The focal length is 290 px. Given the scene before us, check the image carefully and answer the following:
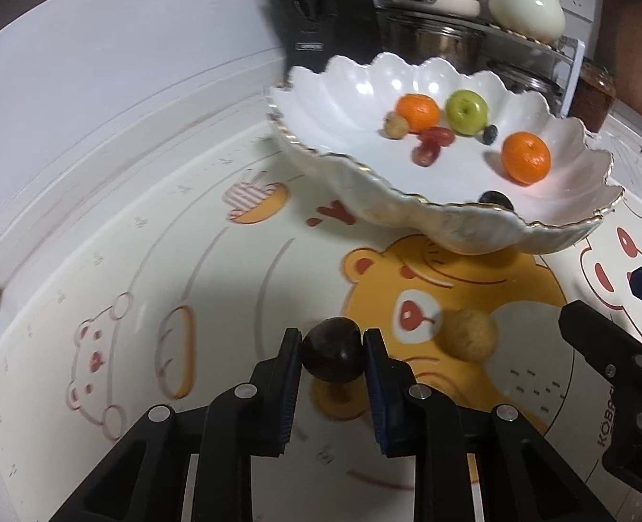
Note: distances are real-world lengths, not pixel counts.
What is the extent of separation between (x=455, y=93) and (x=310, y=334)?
268 mm

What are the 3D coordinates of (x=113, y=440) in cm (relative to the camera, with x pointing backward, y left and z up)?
(-10.6, 11.5, -9.7)

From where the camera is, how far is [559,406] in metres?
0.103

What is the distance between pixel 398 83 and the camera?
0.883 ft

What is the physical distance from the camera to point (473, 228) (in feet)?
0.353

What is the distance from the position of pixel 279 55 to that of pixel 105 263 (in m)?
0.393

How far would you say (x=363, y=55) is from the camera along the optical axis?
36.2cm

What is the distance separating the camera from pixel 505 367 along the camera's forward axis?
12.3 cm

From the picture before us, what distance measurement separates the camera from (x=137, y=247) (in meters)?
0.194

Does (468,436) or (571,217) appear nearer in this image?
(468,436)

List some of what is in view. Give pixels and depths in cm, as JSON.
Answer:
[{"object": "dark plum", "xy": [333, 353], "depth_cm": 10.8}, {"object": "mat", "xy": [146, 273], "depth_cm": 17.8}, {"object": "green apple", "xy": [466, 110], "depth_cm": 23.1}]

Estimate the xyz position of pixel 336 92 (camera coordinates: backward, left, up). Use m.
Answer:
(-0.253, -0.014, 0.166)

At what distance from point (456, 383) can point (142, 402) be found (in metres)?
0.164

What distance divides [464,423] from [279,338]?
0.102 meters

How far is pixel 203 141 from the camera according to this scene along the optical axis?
0.955 ft

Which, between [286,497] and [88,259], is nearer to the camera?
[286,497]

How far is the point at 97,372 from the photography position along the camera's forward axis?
132 mm
